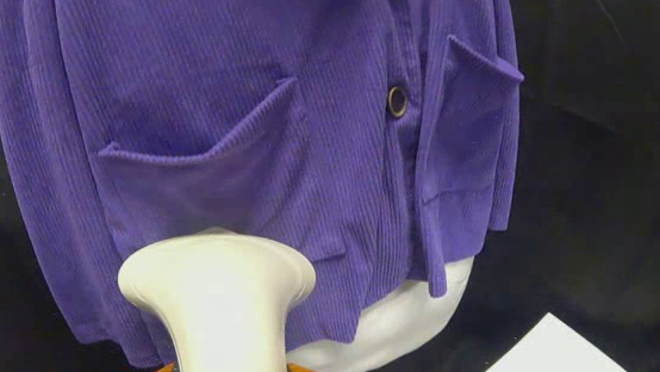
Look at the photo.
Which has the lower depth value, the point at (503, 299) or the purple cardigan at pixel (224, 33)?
purple cardigan at pixel (224, 33)

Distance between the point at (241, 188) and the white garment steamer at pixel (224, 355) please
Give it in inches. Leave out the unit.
5.0

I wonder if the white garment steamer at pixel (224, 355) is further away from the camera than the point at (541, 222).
no

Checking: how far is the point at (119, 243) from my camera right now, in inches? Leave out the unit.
7.9

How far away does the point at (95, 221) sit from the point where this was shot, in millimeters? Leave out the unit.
192

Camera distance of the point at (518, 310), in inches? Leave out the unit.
30.4

